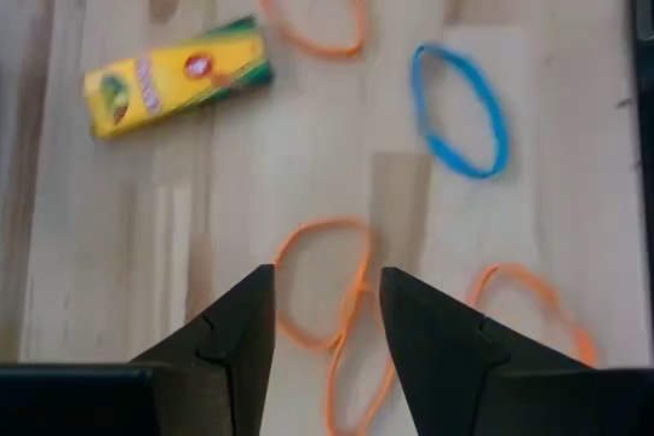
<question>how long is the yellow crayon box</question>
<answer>96 millimetres</answer>
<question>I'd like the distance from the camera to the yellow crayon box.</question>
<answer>202 millimetres</answer>
